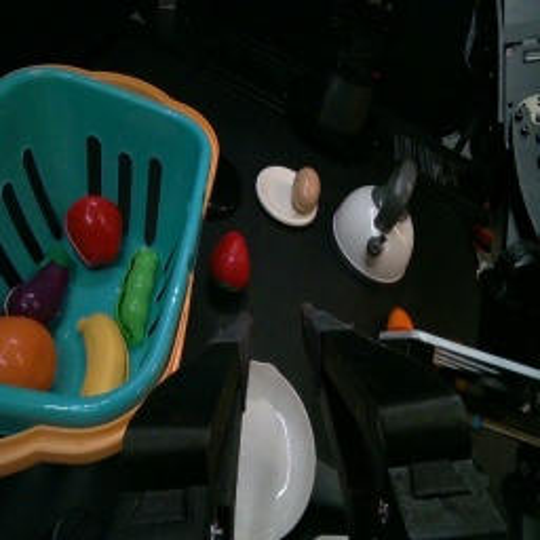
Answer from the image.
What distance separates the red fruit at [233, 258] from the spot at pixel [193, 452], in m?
0.310 meters
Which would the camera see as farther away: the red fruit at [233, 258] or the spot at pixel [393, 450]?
The red fruit at [233, 258]
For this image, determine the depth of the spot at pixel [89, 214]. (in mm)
318 millimeters
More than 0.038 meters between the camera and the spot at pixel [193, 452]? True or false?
True
